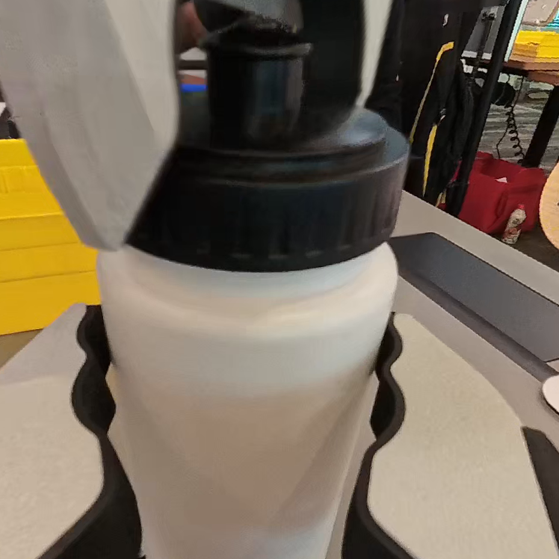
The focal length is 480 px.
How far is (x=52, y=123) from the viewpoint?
0.066 m

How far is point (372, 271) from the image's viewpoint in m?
0.104

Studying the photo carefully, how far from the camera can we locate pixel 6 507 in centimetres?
6.4

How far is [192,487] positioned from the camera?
11.2cm

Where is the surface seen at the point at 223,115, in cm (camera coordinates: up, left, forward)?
(2.9, 1.1, 9.4)

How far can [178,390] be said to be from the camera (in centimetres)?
9.8

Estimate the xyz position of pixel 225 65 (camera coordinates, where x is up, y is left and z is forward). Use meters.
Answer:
(0.036, 0.010, 0.092)

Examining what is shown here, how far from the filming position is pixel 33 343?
10.4cm

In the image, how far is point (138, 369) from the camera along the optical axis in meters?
0.102

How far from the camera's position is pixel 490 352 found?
0.418 meters

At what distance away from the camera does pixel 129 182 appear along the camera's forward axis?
0.243 feet
